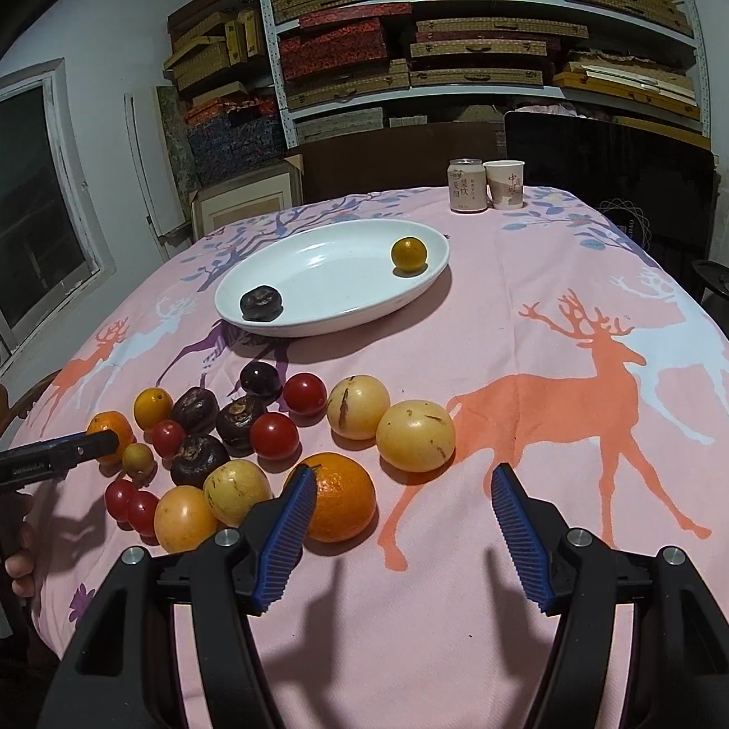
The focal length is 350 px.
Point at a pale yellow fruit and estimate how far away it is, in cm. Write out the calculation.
Location: (417, 434)
Edges: (376, 436), (455, 436)
Size in pixels = 455 - 376 = 79 px
True size ≈ 4.2 cm
Distance = focal length × true size / size in pixels = 350 × 4.2 / 79 = 18.6 cm
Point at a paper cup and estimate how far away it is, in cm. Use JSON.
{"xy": [507, 173], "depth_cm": 47.6}
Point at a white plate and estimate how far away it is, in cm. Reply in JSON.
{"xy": [333, 274], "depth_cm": 38.3}
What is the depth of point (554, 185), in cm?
110.2
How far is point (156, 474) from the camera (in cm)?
20.2
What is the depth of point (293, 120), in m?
1.148
